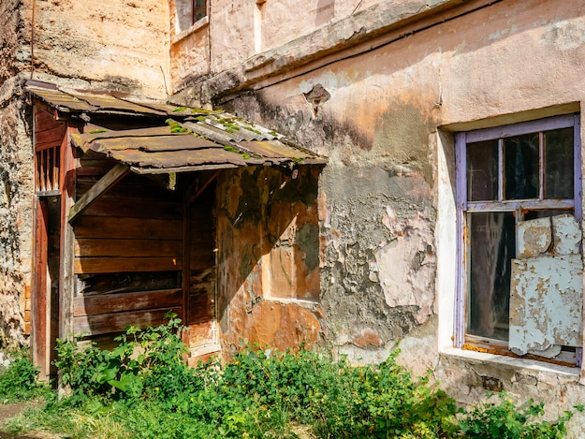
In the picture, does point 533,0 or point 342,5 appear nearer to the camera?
point 533,0

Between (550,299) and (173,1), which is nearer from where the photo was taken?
(550,299)

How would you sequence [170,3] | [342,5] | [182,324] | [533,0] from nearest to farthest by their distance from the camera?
[533,0], [342,5], [182,324], [170,3]

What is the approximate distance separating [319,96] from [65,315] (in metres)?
3.25

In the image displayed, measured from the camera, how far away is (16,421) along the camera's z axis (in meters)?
4.62

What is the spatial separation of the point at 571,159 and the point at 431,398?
194cm

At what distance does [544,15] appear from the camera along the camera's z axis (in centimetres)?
342

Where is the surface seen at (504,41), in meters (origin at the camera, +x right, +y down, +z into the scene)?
(1.44, -1.21, 3.62)

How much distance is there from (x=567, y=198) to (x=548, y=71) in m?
0.83

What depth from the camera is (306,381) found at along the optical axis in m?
4.45

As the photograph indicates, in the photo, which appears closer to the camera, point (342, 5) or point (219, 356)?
point (342, 5)

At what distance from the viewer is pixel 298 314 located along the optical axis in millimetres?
5207

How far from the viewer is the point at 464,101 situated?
385cm

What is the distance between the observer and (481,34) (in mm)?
3755

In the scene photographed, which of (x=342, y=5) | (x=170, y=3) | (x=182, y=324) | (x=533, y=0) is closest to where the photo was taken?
(x=533, y=0)

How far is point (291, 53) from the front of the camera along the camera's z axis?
5160mm

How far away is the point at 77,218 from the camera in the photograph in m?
5.19

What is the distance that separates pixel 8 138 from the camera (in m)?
6.61

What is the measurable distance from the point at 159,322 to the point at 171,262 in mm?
673

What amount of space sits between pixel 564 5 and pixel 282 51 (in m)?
2.70

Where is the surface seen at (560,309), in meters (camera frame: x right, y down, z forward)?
(1.76, 0.59, 3.48)

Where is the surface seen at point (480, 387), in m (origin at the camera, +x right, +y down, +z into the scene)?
(1.32, 1.18, 3.73)

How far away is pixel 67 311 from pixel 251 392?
2.02 meters
